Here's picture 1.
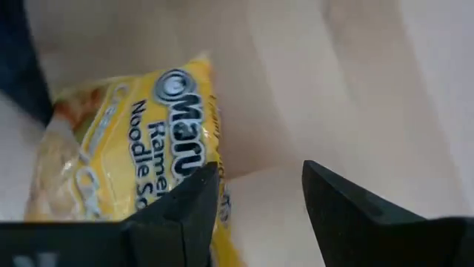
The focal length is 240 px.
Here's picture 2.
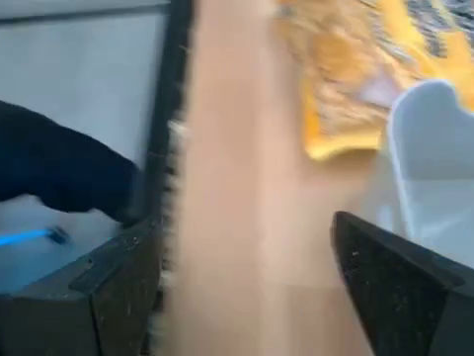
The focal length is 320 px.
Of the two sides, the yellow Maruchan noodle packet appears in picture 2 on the right.
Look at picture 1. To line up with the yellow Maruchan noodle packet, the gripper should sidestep left.
